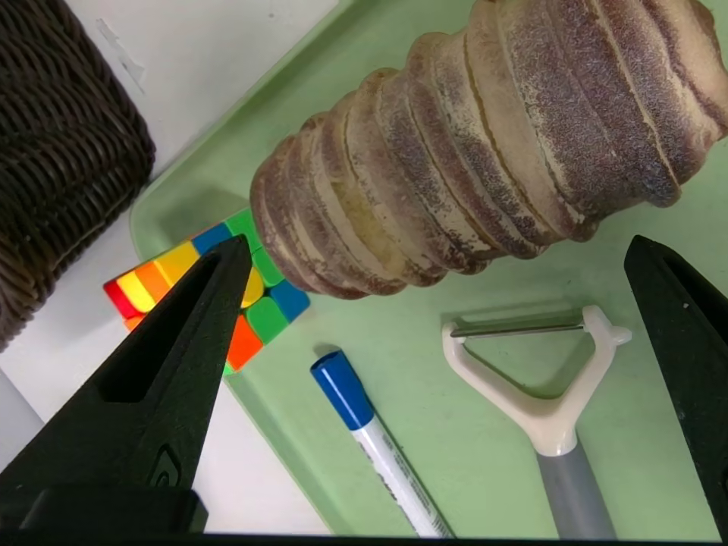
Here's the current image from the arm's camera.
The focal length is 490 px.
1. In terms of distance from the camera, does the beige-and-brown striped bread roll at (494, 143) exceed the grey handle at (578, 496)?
no
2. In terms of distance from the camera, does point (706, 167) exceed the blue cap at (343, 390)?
no
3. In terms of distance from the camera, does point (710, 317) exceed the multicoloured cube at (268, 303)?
no
